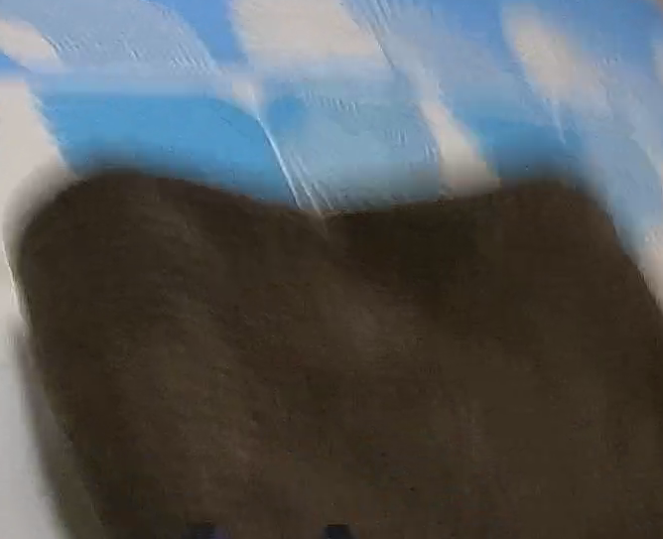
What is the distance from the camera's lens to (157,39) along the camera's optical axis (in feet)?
1.500

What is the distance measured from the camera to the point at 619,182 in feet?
1.926

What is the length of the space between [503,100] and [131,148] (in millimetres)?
331

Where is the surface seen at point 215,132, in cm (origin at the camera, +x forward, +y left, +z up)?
(42.0, 6.6, 8.0)

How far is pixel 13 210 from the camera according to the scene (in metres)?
0.325

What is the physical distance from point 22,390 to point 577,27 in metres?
0.747

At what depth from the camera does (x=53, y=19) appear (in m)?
0.431

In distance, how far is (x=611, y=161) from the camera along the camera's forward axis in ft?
1.983

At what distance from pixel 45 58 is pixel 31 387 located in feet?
0.728

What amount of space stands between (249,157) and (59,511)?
0.236 m

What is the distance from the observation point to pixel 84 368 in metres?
0.207

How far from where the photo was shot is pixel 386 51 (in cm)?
56.4

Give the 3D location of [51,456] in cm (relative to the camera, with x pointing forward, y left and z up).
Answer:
(25.7, 10.5, -6.8)

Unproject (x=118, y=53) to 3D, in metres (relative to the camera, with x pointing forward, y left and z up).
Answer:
(0.433, 0.129, 0.137)

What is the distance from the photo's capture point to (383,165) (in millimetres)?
466

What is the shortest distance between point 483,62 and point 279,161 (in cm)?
28.2

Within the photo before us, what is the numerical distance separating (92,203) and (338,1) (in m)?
0.420

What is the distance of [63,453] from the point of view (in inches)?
10.27
